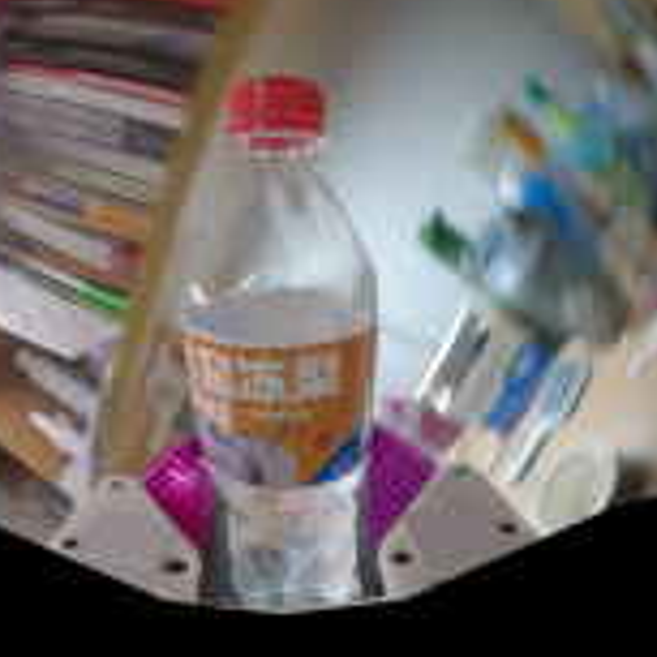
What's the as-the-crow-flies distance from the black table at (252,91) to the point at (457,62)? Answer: I don't see any black table in this image.
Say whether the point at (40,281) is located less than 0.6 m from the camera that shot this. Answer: Yep
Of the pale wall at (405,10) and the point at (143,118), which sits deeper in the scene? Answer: The pale wall at (405,10)
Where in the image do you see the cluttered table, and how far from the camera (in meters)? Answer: (599,225), 0.322 m
